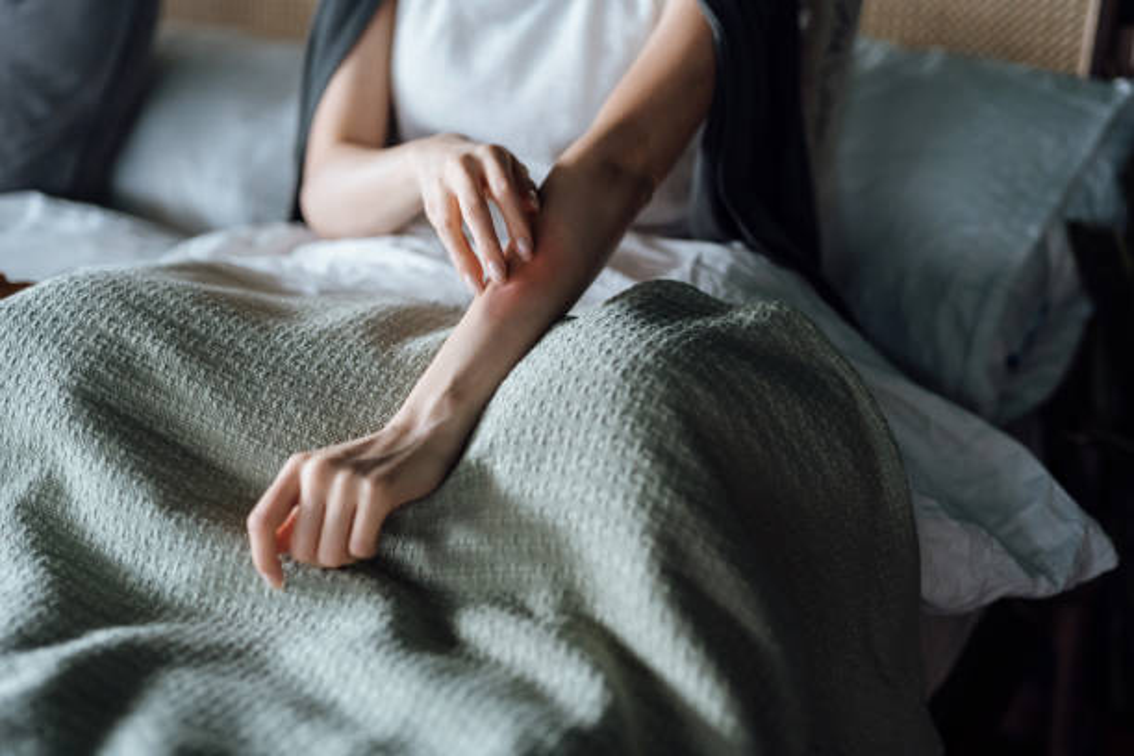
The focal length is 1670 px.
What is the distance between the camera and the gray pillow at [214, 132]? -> I'd estimate 1.852m.
